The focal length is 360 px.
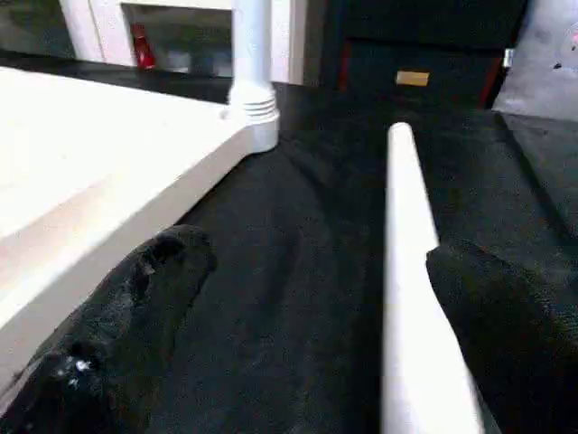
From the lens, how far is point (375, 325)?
0.213 m

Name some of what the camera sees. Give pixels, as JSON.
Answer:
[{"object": "leg", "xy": [405, 271]}]

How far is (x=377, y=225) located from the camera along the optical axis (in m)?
0.296

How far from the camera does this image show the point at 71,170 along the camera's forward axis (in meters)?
0.316

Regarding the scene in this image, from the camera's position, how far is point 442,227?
30.0 cm

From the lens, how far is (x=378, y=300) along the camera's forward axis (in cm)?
22.9

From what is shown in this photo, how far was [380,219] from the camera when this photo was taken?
0.303m
